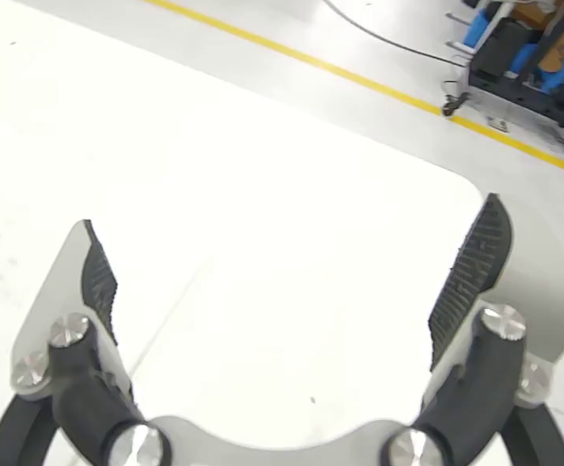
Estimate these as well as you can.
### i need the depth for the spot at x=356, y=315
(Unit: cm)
32 cm.

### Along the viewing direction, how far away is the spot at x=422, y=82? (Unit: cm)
223 cm.

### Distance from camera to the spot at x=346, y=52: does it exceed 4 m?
No.

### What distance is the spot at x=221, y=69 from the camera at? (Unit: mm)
1804 mm.

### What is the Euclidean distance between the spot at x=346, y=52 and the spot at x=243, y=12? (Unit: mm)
690 mm.

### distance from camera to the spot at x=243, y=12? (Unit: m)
2.20 m.

